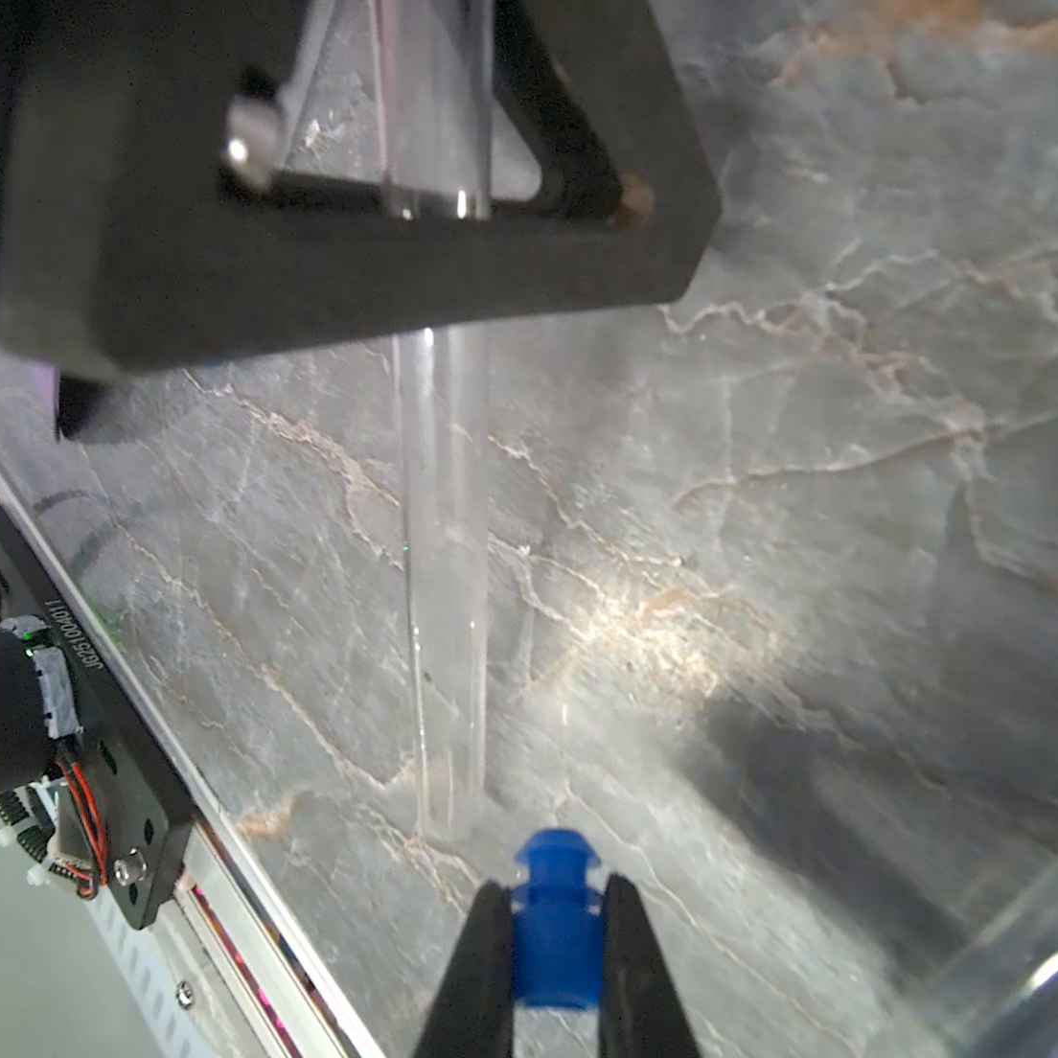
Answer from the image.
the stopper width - 1cm
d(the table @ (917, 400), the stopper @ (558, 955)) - 9cm
